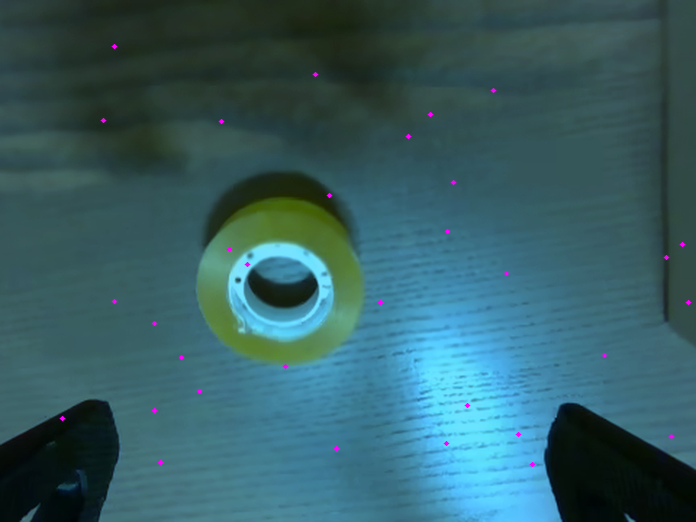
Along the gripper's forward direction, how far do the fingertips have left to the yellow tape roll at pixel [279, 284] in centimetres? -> 8cm
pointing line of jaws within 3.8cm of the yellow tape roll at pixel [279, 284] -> yes
